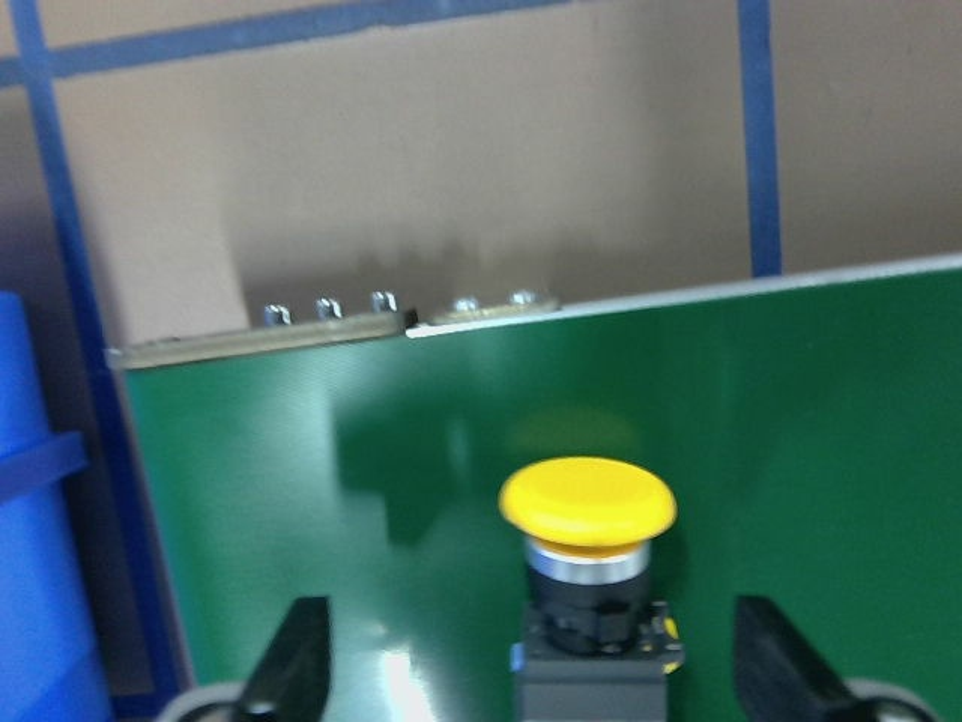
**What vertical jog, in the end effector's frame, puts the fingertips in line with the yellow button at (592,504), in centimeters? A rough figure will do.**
2 centimeters up

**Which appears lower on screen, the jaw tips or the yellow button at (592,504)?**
the jaw tips

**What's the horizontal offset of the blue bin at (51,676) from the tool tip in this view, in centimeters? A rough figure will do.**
17 centimeters to the left

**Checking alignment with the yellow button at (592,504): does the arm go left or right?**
right

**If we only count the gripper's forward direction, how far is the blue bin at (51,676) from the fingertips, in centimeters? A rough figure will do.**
about 8 centimeters

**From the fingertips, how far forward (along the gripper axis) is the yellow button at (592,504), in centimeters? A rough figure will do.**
about 1 centimeter

